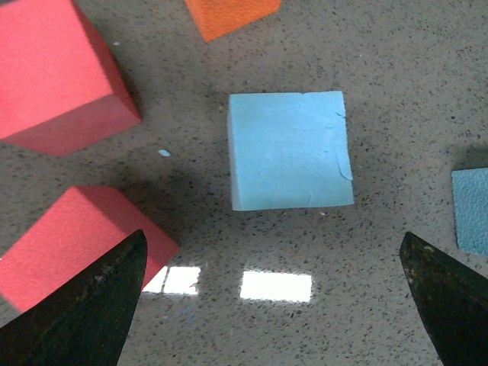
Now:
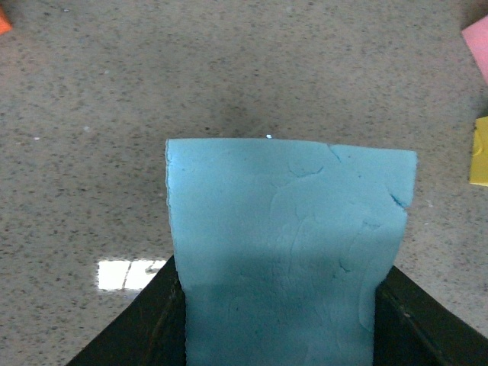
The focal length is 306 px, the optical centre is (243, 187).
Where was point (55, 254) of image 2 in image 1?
[315, 233]
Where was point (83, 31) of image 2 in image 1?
[342, 15]
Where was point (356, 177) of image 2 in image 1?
moved
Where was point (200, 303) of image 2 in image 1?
on the gripper
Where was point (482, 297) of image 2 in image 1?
out of view
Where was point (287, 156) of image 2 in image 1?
moved
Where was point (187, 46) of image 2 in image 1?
[436, 33]
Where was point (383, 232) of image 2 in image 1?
moved
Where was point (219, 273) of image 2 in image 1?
moved
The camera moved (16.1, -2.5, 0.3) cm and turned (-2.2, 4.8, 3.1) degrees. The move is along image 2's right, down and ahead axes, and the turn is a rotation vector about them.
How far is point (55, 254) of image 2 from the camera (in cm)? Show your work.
Match in image 1: (315, 233)
Lens distortion: small
With the camera's turn undone = (315, 233) rotated by (2.2, -4.8, -3.1) degrees = (290, 217)
Shift in x = 290 - 55 = 235 px
Pixels from centre = 290 - 243 = 47 px
Depth = (focal length * move right - pixels from centre * move ahead) / shift = (306 * 16.1 - 47 * 0.3) / 235 = (4926.6 - 14.1) / 235 = 4912.5 / 235 = 20.9 cm
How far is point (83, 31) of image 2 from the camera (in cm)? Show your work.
Match in image 1: (342, 15)
Lens distortion: small
With the camera's turn undone = (342, 15) rotated by (2.2, -4.8, -3.1) degrees = (307, -1)
Shift in x = 307 - 83 = 224 px
Pixels from centre = 307 - 243 = 64 px
Depth = (focal length * move right - pixels from centre * move ahead) / shift = (306 * 16.1 - 64 * 0.3) / 224 = (4926.6 - 19.2) / 224 = 4907.4 / 224 = 21.9 cm
